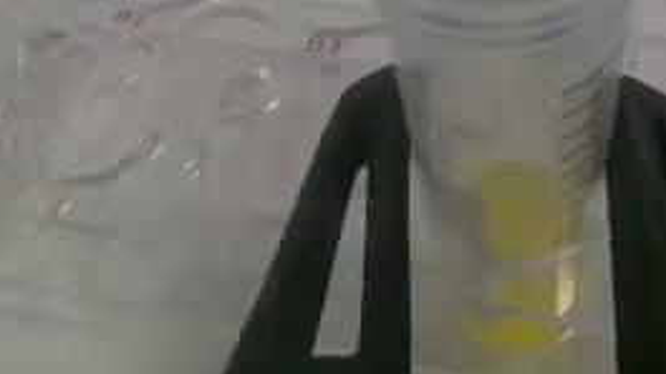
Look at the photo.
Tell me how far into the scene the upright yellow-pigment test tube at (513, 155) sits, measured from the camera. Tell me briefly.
Approximately 0.115 meters.
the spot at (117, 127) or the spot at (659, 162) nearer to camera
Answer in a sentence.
That's the spot at (659, 162).
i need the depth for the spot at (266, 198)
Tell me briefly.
Close to 0.202 meters.
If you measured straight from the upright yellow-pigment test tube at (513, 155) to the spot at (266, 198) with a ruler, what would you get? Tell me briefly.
Looks like 0.097 meters.
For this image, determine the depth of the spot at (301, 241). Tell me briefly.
Roughly 0.098 meters.
